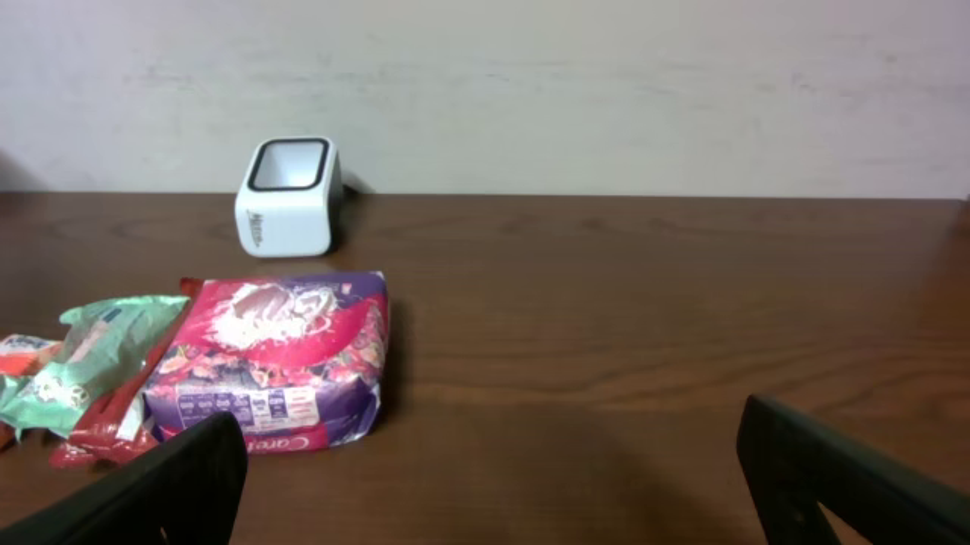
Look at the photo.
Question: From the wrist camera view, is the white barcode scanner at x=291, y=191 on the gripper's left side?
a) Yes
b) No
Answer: a)

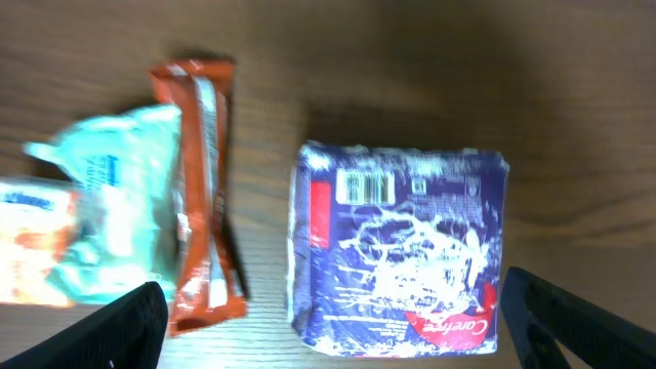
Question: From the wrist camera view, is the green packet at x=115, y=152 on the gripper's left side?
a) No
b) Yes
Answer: b)

